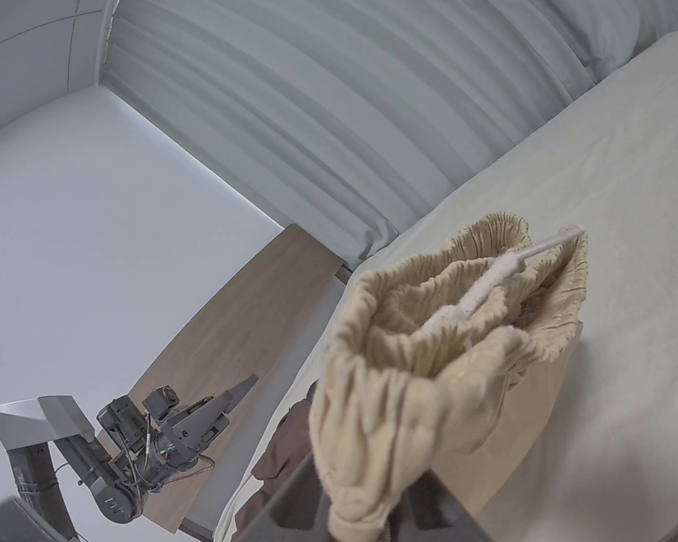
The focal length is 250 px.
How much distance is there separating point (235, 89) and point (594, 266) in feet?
5.04

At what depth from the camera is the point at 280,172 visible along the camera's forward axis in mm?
1330

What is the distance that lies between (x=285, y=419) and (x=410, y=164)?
1.09 m

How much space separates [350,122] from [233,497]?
4.824 feet

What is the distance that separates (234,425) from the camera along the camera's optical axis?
80.5 centimetres

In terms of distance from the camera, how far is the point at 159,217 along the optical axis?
1.17m

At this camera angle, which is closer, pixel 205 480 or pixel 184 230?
pixel 205 480

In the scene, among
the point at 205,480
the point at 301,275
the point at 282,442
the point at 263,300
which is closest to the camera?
the point at 282,442

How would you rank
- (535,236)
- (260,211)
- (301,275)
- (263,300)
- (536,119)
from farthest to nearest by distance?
1. (260,211)
2. (301,275)
3. (263,300)
4. (536,119)
5. (535,236)

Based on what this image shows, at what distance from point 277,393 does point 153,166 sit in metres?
1.44

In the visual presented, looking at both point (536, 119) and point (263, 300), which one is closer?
point (536, 119)

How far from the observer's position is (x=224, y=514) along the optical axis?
0.55 meters

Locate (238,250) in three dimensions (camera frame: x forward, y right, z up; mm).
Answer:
(1312, -530, 112)

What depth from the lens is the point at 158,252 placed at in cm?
108.4

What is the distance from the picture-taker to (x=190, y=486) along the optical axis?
611mm

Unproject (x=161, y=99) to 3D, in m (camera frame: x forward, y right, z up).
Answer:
(1.255, -1.101, 1.076)

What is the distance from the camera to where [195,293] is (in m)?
1.08

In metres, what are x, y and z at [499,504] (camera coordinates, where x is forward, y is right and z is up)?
(0.145, 0.142, -0.209)

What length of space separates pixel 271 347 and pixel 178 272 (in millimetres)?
557

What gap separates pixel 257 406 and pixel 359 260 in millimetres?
914

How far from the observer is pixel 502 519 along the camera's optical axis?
132 mm

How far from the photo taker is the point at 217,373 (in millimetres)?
893

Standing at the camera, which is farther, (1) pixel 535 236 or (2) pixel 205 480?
(2) pixel 205 480
